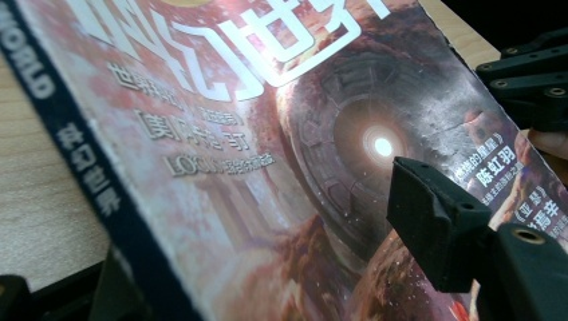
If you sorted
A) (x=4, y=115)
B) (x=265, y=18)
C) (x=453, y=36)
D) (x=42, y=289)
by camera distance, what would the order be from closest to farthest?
(x=42, y=289) < (x=4, y=115) < (x=265, y=18) < (x=453, y=36)

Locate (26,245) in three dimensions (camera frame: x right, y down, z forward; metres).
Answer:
(-0.072, 0.023, 0.080)

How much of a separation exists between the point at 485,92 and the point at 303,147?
3.82 inches

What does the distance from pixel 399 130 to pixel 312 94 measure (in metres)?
0.043

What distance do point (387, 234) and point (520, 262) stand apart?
53 mm

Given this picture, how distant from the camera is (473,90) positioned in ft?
0.454

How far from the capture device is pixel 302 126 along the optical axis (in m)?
0.117

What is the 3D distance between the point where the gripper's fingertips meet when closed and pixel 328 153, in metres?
0.013

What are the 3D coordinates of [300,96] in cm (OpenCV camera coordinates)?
(0.7, -2.7, 12.3)

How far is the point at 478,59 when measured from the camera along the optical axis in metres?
0.321

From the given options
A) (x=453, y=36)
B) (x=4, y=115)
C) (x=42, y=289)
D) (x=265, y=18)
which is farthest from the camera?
(x=453, y=36)

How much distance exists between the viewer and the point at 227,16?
0.427 ft

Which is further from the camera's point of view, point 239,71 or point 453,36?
point 453,36

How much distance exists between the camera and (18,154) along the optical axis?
92 mm

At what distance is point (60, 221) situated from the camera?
86mm

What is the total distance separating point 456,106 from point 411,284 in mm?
85

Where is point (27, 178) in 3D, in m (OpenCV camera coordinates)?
(-0.080, 0.005, 0.089)

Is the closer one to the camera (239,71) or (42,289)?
(42,289)

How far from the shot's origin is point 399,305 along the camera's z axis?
0.102 m

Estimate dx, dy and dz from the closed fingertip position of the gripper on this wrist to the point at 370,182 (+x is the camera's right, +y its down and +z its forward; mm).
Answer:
(26, 1, 5)

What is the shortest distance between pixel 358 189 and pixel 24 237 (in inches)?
4.19

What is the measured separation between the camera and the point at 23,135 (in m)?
0.096

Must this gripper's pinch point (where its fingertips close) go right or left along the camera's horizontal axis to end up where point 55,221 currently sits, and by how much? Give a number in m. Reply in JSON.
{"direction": "left", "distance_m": 0.078}

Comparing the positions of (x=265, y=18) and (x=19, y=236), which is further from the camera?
(x=265, y=18)

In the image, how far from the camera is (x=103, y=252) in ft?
0.282

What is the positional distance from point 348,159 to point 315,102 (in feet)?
0.093

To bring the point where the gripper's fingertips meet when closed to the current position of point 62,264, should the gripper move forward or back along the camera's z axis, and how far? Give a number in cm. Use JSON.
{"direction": "back", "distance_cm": 3.3}
